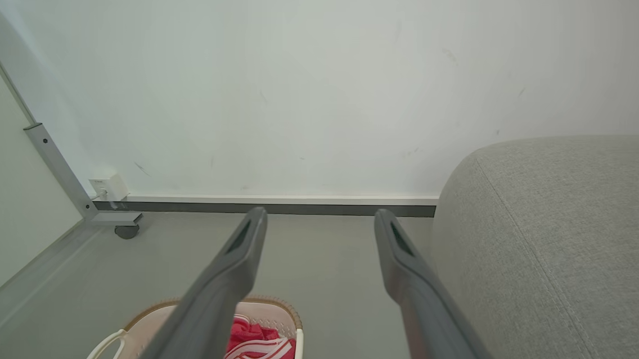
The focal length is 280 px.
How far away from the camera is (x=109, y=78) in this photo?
740 mm

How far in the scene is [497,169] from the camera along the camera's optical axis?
0.358 meters

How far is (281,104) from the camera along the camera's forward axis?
2.260ft

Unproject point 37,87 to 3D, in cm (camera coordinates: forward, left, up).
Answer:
(79.8, 83.2, 27.3)

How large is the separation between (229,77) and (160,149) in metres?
0.339

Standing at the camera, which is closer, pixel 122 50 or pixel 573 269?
pixel 573 269

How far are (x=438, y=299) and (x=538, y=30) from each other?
0.667 metres

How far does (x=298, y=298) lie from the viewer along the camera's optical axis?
598mm

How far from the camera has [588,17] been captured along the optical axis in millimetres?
483

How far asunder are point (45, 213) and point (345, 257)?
32.43 inches

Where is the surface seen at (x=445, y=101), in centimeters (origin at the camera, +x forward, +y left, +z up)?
(61.2, -27.7, 17.1)

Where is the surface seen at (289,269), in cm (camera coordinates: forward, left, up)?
(67.5, 7.6, -22.5)

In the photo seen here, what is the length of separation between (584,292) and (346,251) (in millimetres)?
536

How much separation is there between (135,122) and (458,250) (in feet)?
2.870

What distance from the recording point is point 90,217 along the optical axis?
0.839 meters

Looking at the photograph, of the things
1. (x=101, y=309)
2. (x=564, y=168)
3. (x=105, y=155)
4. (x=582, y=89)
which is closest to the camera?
(x=564, y=168)

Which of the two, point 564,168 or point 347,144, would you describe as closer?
point 564,168

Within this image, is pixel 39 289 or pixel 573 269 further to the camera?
pixel 39 289

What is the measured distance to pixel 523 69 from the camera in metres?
0.549

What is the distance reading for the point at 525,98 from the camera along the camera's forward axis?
575 mm

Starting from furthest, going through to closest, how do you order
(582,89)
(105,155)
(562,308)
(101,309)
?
(105,155) > (101,309) > (582,89) > (562,308)

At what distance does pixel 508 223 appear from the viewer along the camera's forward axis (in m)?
0.286

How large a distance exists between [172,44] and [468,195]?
708mm
